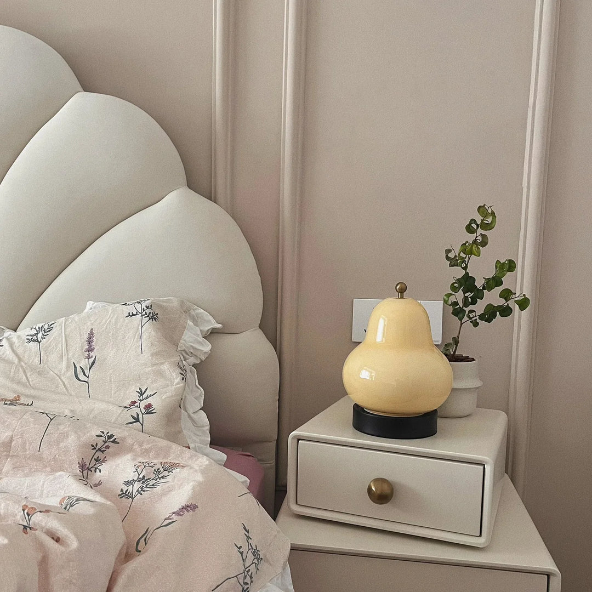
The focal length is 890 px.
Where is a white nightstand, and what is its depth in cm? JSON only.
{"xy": [412, 471], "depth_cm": 144.8}
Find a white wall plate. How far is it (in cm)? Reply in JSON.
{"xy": [369, 307], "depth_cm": 180.3}
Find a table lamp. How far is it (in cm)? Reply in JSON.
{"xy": [397, 371], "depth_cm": 145.3}
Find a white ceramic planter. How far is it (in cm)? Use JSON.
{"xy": [461, 391], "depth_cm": 159.5}
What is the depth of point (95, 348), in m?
1.563
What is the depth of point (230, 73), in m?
1.840
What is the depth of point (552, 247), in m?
1.743
